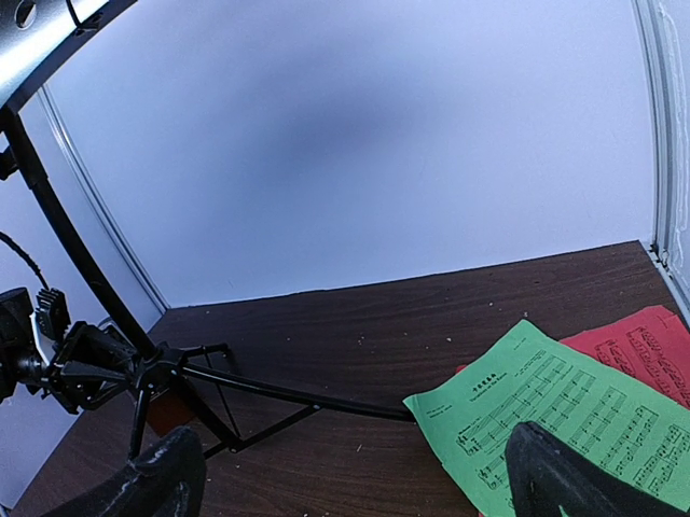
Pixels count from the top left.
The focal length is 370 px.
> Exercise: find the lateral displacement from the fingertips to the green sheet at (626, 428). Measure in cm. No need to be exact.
right 27 centimeters
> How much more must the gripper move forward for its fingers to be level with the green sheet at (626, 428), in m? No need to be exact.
0.11 meters
